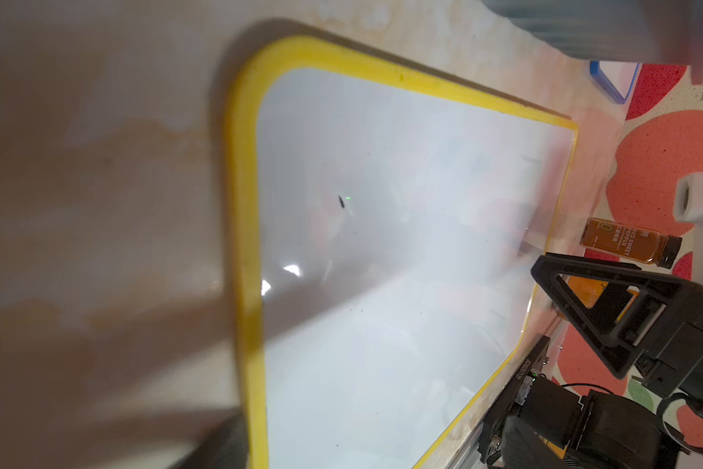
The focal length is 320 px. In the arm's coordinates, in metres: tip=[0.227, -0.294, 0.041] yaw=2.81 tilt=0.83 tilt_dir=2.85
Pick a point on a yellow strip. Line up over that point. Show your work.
Yellow strip: at (294, 52)
Where the gripper would land: (320, 381)
Gap right in the image ≈ -0.002 m
Gap up in the image ≈ 0.094 m
Image right, in the arm's axes = (cos(yaw), sin(yaw)) = (cos(2.81), sin(2.81)) = (-0.946, 0.326)
Image up, in the arm's axes = (-sin(yaw), cos(yaw)) = (-0.326, -0.946)
Move = gap right * image right + gap up * image up = -0.002 * (-0.946, 0.326) + 0.094 * (-0.326, -0.946) = (-0.029, -0.090) m
New position = tip + move = (0.227, -0.294) + (-0.029, -0.090) = (0.198, -0.384) m
Length of the move = sqrt((-0.029)^2 + (-0.090)^2) = 0.095 m
Already lined up (within 0.02 m)? 0.095 >= 0.02, so no
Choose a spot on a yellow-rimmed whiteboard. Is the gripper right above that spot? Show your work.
Yellow-rimmed whiteboard: at (395, 176)
Where the gripper would land: (320, 381)
Gap right in the image ≈ 0.033 m
Gap up in the image ≈ 0.063 m
Image right, in the arm's axes = (cos(yaw), sin(yaw)) = (cos(2.81), sin(2.81)) = (-0.946, 0.326)
Image up, in the arm's axes = (-sin(yaw), cos(yaw)) = (-0.326, -0.946)
Move = gap right * image right + gap up * image up = 0.033 * (-0.946, 0.326) + 0.063 * (-0.326, -0.946) = (-0.052, -0.049) m
New position = tip + move = (0.227, -0.294) + (-0.052, -0.049) = (0.175, -0.343) m
Length of the move = sqrt((-0.052)^2 + (-0.049)^2) = 0.071 m
Lined up (within 0.02 m)? 0.071 >= 0.02, so no
